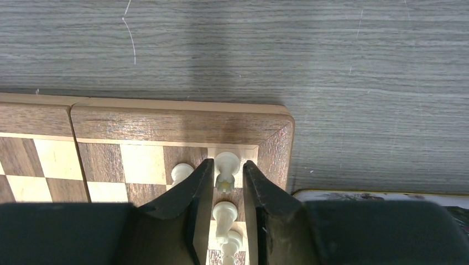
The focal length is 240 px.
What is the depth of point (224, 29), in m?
0.152
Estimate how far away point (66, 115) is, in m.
0.151
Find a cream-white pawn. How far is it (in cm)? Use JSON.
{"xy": [225, 211], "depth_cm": 16.7}
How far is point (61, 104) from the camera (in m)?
0.153
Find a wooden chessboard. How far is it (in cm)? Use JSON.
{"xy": [137, 136], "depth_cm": 15.5}
